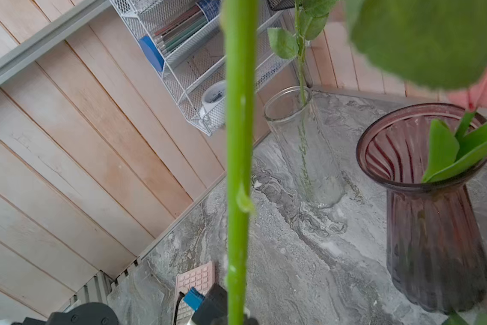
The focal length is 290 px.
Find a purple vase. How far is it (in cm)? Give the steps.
Location: (437, 259)
Edges: (407, 106), (464, 310)
Size in pixels = √((464 − 407)² + (310 − 106)²) = 212 px
Actual size ≈ 22.6 cm
Distance = focal length × actual size ÷ size in pixels = 290 × 22.6 ÷ 212 = 30.9 cm
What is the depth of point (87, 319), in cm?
24.0
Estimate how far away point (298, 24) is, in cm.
38.8
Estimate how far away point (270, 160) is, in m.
0.692
